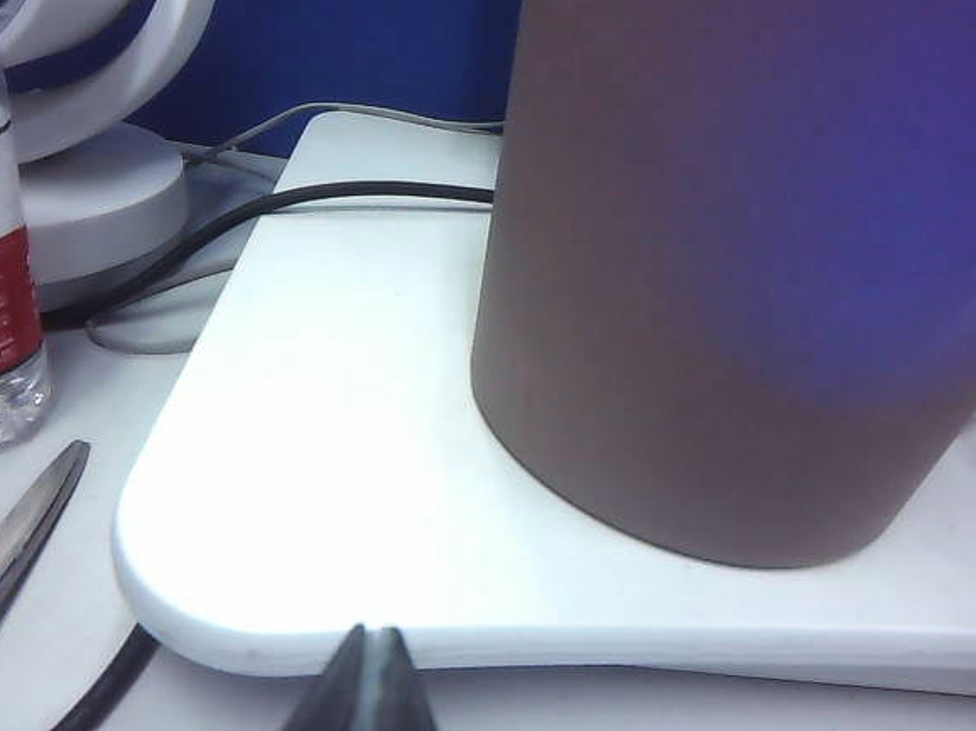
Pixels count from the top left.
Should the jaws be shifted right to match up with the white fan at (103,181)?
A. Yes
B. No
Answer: B
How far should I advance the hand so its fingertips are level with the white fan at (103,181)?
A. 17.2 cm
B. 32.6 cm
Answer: B
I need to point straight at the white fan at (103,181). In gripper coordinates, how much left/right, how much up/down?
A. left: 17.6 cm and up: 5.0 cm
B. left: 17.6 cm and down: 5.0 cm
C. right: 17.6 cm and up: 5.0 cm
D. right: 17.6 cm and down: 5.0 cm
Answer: B
